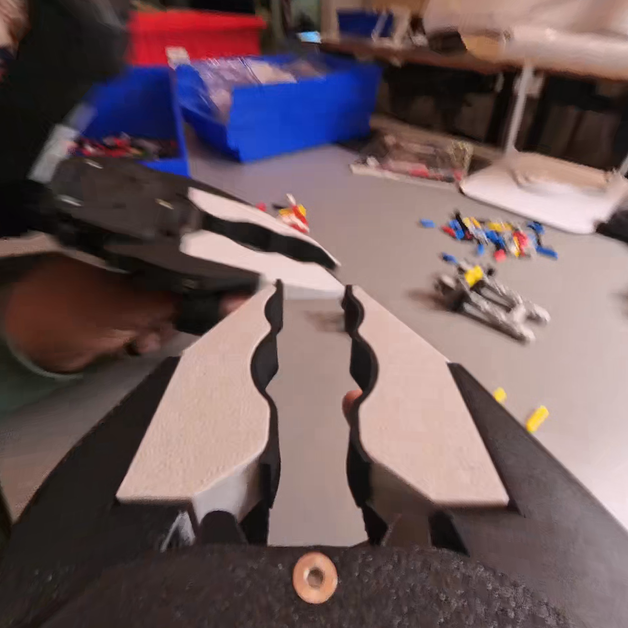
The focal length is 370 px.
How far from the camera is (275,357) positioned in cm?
11.3

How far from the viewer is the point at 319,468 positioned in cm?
21.4

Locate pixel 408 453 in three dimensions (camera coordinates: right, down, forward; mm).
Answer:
(18, 27, 70)

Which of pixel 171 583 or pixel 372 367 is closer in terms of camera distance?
pixel 171 583

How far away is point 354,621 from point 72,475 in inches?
2.12

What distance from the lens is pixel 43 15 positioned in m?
0.125

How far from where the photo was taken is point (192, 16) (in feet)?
3.057

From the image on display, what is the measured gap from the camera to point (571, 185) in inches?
19.77

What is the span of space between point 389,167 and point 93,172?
469 mm

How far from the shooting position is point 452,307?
0.317 m

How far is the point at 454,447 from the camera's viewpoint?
7.1 cm

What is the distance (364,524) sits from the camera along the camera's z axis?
191 millimetres

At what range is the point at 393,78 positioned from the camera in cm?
192.7

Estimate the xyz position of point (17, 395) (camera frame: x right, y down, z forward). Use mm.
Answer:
(-169, 48, 211)

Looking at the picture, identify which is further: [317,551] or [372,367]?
[372,367]

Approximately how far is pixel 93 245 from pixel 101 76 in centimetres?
7.0

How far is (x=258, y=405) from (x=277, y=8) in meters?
6.448

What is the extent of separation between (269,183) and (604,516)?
0.521m

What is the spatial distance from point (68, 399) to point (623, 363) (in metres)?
0.401

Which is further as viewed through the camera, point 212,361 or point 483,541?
point 212,361

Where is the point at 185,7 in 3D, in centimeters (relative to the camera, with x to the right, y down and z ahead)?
(-124.3, -296.6, 366.0)
